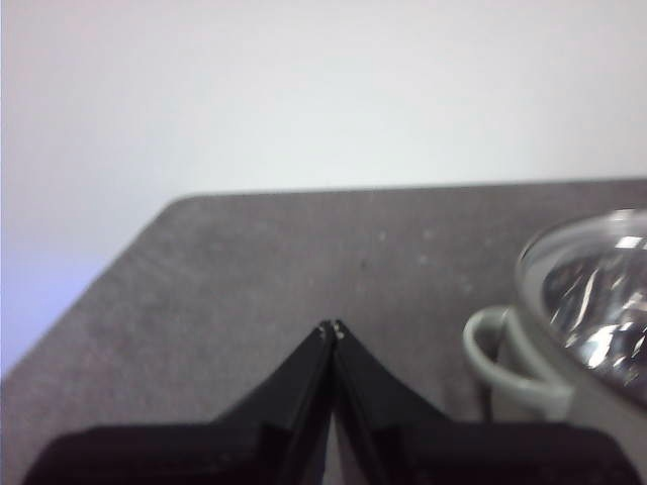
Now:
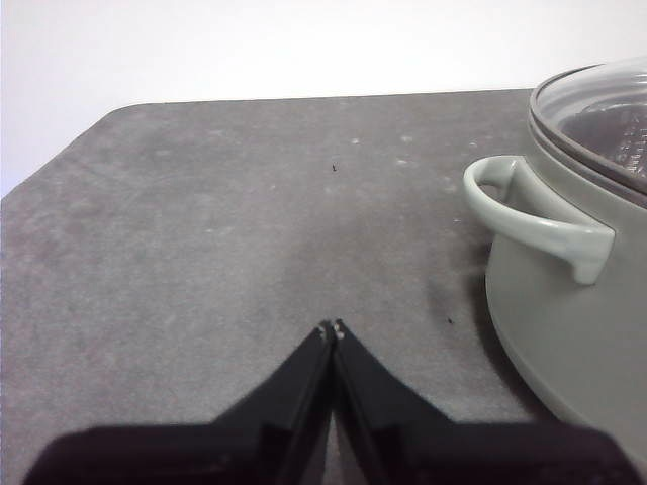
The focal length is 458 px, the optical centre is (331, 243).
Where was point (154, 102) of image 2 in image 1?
[206, 192]
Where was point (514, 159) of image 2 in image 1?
[505, 309]
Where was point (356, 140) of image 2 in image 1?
[383, 236]
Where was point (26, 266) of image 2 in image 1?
[109, 358]
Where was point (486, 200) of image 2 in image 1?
[479, 355]
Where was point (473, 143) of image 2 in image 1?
[488, 241]
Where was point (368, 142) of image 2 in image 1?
[394, 238]
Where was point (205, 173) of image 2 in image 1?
[252, 268]
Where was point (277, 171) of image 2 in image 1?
[314, 267]
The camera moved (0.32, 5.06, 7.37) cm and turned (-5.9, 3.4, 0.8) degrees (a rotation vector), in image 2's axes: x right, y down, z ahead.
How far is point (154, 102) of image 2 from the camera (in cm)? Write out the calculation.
Same point in image 1: (206, 192)
Lens distortion: small
Without the rotation = (206, 192) rotated by (5.9, -3.4, -0.8) degrees = (173, 144)
Shift in y = 144 - 102 = 42 px
Pixels from centre = 144 - 243 = -99 px
Depth = (focal length × move down - pixels from centre × move ahead) / shift = (458 × 5.06 - (-99) × 7.37) / 42 = (2317.48 - (-729.63)) / 42 = 3047.11 / 42 = 72.6 cm
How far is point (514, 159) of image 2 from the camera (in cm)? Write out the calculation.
Same point in image 1: (505, 309)
Lens distortion: small
Without the rotation = (505, 309) rotated by (5.9, -3.4, -0.8) degrees = (474, 258)
Shift in y = 258 - 159 = 99 px
Pixels from centre = 258 - 243 = 15 px
Depth = (focal length × move down - pixels from centre × move ahead) / shift = (458 × 5.06 - 15 × 7.37) / 99 = (2317.48 - 110.55) / 99 = 2206.93 / 99 = 22.3 cm
